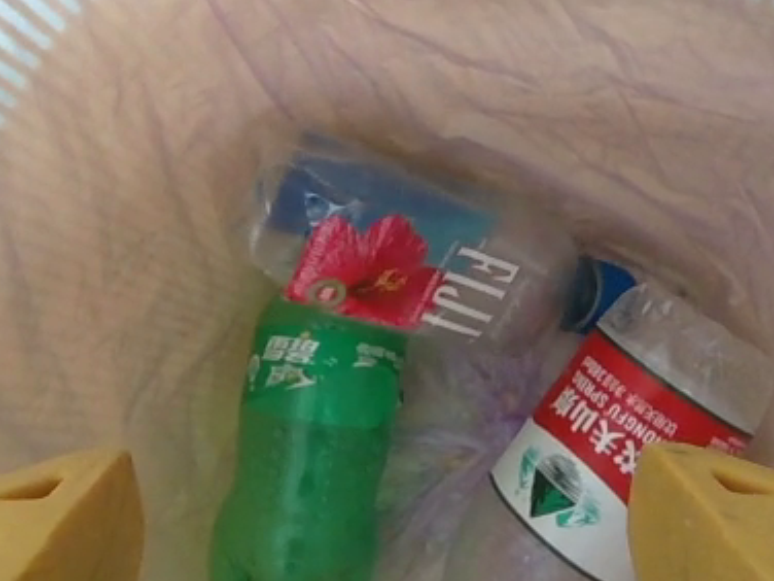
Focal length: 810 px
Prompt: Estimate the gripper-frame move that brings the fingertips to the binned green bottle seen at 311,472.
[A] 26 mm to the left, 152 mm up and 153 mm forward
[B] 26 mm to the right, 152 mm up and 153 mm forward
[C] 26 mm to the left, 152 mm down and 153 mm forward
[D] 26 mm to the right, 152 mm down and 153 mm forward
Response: C

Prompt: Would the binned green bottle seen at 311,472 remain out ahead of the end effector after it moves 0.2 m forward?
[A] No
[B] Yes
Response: A

